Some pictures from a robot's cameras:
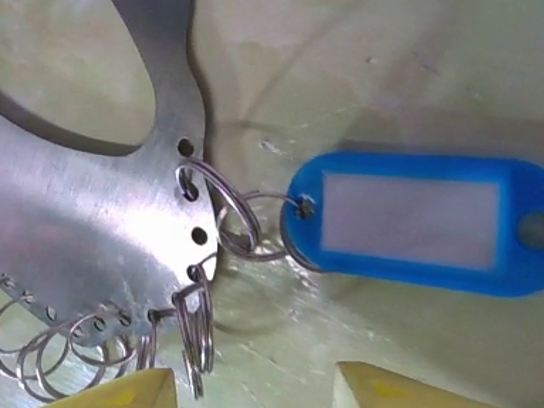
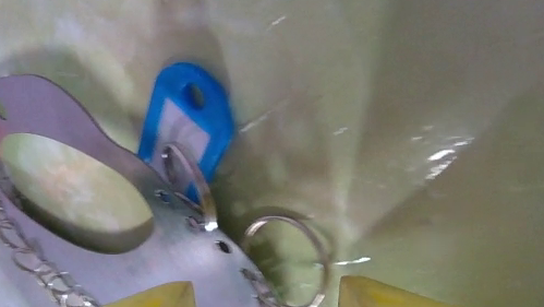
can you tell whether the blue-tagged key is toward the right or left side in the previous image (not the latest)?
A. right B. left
A
